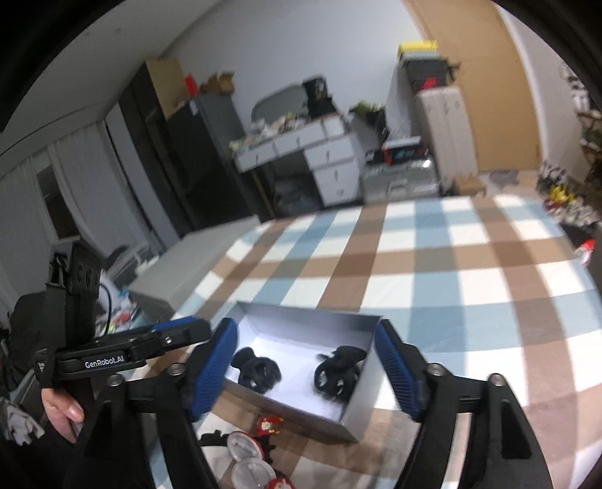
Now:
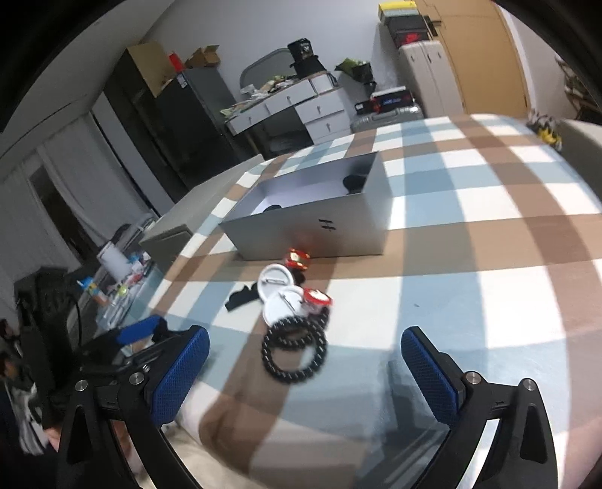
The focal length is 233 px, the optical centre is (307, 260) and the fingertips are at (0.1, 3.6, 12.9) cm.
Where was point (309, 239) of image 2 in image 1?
[283, 411]
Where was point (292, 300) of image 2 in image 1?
[259, 476]
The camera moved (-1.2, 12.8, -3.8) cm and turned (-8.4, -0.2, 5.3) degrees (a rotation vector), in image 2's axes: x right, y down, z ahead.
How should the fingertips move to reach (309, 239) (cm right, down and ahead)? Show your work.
In image 1: (283, 411)
Lens distortion: too large to triangulate
Depth by eye ≈ 22.3 cm
Right of the camera = (x − centre x) × depth / focal length = (309 − 307) × 22.3 / 233 = 0.2 cm
Down from the camera = (y − centre y) × depth / focal length = (239 − 260) × 22.3 / 233 = -2.0 cm
From the fingertips = (right, down, depth) − fingertips = (0.2, -2.0, 22.3) − (0.1, 3.6, 12.9) = (0.1, -5.6, 9.4) cm
Would closing now pinch that exact spot? no
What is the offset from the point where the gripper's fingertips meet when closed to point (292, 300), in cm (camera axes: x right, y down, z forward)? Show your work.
In image 1: (259, 476)
Lens distortion: too large to triangulate
Depth by eye ≈ 19.2 cm
Right of the camera = (x − centre x) × depth / focal length = (292 − 307) × 19.2 / 233 = -1.2 cm
Down from the camera = (y − centre y) × depth / focal length = (300 − 260) × 19.2 / 233 = 3.3 cm
From the fingertips = (right, down, depth) − fingertips = (-1.2, 3.3, 19.2) − (0.1, 3.6, 12.9) = (-1.3, -0.3, 6.3) cm
Would closing now pinch that exact spot? no
